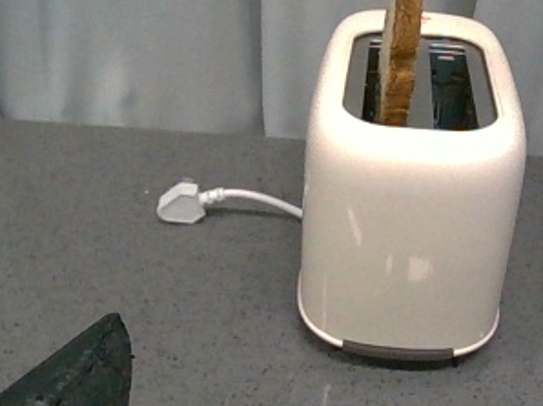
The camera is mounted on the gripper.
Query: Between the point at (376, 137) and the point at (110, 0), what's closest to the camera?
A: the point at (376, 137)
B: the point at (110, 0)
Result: A: the point at (376, 137)
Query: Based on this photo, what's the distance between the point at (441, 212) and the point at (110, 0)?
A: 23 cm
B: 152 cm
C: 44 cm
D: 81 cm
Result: C: 44 cm
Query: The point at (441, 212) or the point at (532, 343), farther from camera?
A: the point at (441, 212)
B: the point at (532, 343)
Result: B: the point at (532, 343)
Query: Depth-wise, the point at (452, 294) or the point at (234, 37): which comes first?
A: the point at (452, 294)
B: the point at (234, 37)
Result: A: the point at (452, 294)
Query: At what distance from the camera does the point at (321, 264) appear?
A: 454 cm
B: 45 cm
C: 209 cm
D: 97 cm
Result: B: 45 cm
